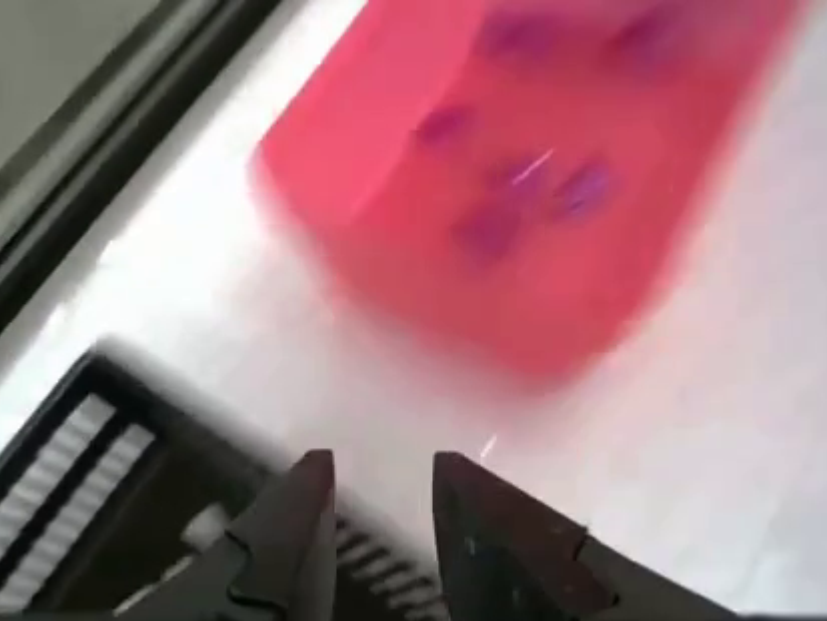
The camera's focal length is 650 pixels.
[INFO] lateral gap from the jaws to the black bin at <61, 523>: Left by 10.0 centimetres
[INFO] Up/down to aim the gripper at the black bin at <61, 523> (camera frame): Down
